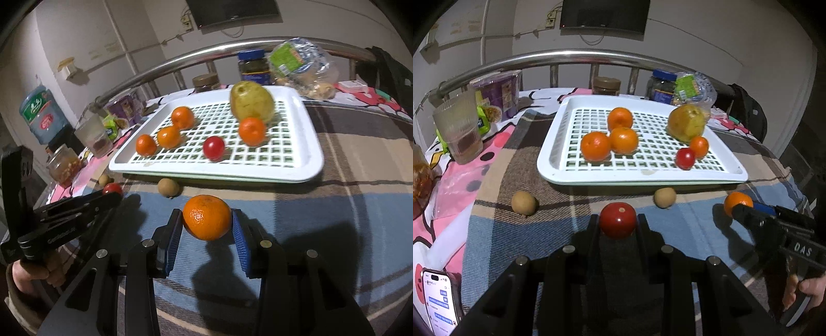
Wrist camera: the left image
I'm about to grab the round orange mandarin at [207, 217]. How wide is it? 3.6 cm
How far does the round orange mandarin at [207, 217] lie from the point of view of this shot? 10.7 cm
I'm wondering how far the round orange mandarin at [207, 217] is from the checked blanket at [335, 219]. 12.7 cm
